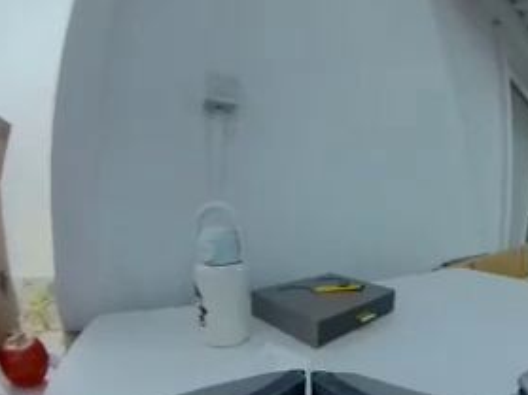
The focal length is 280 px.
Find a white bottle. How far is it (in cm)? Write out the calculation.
Location: (222, 278)
Edges: (196, 276), (247, 272)
Size in the image = √((247 - 196)² + (276 - 272)²) = 51 px
True size ≈ 7.6 cm
Depth = focal length · true size / size in the image = 280 · 7.6 / 51 = 41.7 cm
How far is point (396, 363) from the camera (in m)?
0.380
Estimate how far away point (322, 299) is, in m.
0.517
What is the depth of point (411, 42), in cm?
99.2
